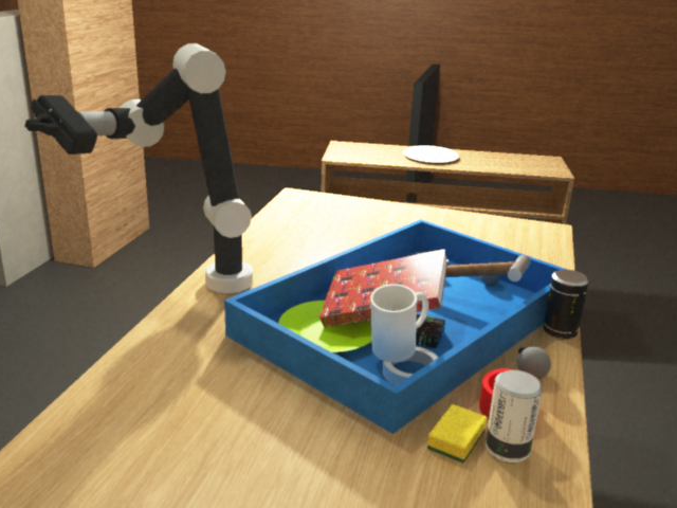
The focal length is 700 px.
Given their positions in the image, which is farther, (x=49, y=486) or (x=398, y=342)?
(x=398, y=342)

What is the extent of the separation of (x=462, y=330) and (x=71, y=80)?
202.7cm

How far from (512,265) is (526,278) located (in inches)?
5.65

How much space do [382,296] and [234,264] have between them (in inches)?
15.26

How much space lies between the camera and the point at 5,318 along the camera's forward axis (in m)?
2.635

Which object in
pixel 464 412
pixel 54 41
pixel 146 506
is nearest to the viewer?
pixel 146 506

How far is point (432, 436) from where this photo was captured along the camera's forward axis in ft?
3.375

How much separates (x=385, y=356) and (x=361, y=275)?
0.247 m

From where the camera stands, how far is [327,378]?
3.743ft

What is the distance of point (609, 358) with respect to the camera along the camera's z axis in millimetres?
2539

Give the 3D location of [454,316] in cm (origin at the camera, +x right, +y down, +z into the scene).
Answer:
(23.2, 12.6, 140.4)

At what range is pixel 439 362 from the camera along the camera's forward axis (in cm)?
112.0

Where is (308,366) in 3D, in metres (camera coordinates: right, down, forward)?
(-0.050, 0.187, 1.167)

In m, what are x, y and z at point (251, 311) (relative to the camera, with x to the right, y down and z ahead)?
(-0.155, 0.102, 1.246)

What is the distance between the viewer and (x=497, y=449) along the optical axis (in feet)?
3.332

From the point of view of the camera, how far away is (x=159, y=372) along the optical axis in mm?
1197

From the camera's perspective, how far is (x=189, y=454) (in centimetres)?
101.2

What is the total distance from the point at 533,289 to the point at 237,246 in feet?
2.099

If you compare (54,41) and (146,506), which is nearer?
(146,506)

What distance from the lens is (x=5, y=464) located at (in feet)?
3.217

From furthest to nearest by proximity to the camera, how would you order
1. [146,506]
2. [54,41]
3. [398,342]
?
[54,41], [398,342], [146,506]

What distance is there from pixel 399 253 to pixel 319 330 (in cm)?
39.0
